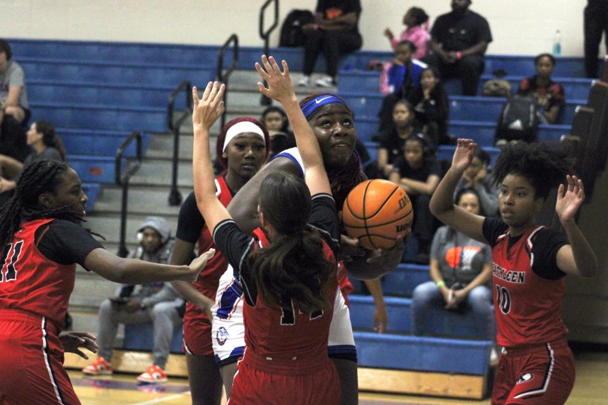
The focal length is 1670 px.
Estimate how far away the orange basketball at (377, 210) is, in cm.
619.5
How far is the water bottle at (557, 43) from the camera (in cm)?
2200.3
